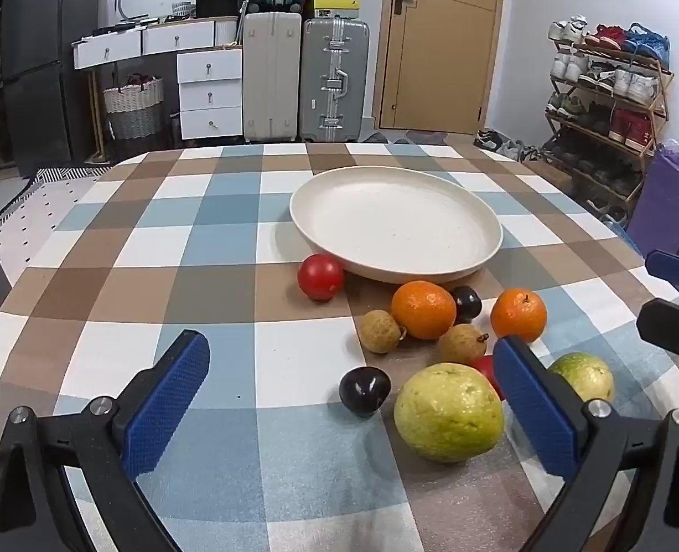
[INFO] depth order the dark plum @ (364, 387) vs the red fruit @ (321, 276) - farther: the red fruit
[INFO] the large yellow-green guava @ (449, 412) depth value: 14.6 centimetres
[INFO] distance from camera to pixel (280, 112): 185.5 centimetres
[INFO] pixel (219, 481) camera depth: 15.7 centimetres
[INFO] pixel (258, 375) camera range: 21.9 centimetres
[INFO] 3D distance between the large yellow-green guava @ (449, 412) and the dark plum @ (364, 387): 5.7 centimetres
